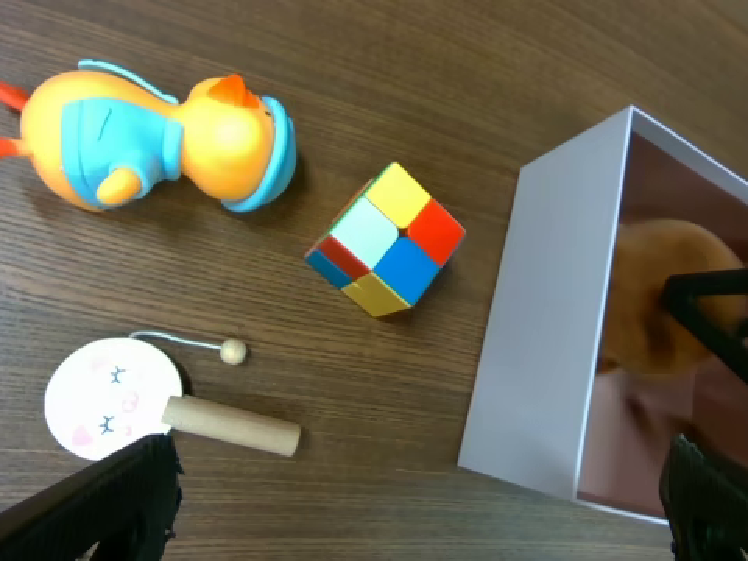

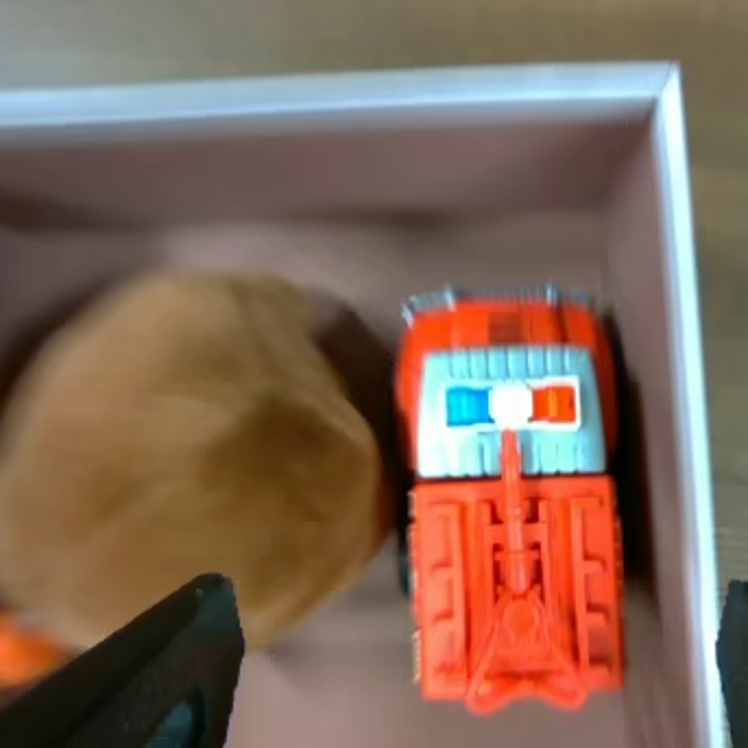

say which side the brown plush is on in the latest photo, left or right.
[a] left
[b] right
a
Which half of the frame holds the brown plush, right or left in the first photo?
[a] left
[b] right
b
